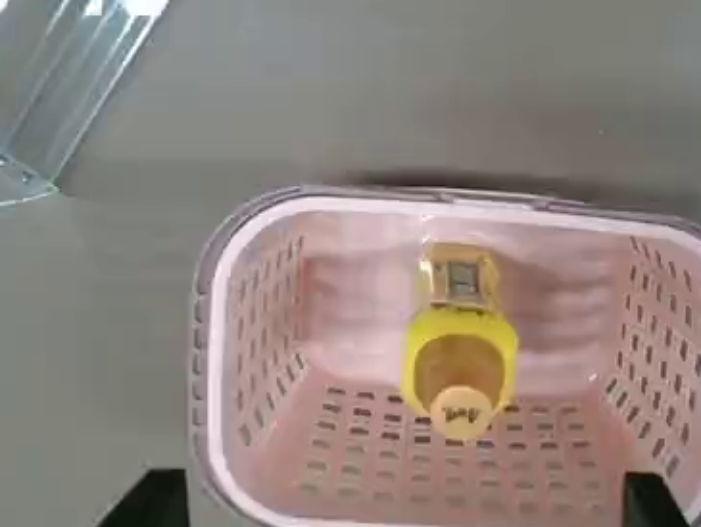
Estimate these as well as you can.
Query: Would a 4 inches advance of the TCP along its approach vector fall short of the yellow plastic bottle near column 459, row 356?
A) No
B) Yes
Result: B) Yes
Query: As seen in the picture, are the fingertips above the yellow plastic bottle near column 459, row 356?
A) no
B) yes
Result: A) no
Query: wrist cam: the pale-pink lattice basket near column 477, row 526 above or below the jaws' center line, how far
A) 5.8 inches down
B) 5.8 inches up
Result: A) 5.8 inches down
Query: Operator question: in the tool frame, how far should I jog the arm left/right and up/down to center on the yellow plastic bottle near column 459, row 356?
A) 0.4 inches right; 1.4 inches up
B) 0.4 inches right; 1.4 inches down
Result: B) 0.4 inches right; 1.4 inches down
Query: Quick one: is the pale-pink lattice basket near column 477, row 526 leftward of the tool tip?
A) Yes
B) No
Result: B) No
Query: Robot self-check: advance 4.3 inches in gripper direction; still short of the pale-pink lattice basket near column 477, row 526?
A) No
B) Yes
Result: B) Yes
